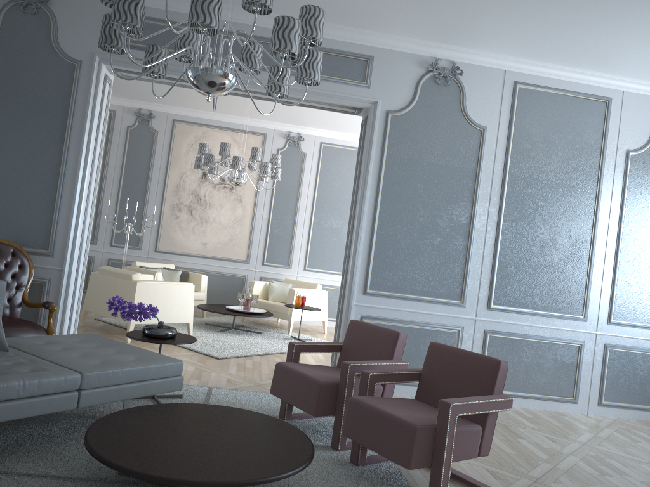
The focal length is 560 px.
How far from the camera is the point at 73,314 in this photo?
4210mm

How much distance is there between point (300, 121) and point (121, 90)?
2318mm

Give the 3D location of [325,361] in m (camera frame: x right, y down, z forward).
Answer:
(0.00, 1.22, 5.34)

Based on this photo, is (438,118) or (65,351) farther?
(438,118)

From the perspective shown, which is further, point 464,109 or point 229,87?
point 464,109

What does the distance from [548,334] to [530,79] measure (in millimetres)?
2054

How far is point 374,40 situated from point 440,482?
3.25 metres

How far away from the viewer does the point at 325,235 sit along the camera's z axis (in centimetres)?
797

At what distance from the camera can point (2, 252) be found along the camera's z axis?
3.79 metres

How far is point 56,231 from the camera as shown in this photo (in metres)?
4.05

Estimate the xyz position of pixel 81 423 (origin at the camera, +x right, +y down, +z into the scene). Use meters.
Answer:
(-1.22, 0.96, 2.82)

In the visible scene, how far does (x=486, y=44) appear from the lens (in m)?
4.25

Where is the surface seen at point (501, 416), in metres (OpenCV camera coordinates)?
(1.28, 1.34, 4.10)

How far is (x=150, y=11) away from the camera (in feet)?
13.7

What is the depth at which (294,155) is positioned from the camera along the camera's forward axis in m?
7.94

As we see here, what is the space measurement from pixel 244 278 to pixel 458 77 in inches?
174

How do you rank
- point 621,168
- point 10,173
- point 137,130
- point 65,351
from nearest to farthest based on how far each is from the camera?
1. point 65,351
2. point 10,173
3. point 621,168
4. point 137,130

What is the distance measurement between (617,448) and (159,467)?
3.10m

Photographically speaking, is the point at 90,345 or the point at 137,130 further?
the point at 137,130

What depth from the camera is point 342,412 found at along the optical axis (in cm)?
291

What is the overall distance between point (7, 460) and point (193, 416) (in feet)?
2.48

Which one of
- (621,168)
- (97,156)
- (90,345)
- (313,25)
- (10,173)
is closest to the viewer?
(313,25)

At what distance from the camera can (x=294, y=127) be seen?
7.91 m
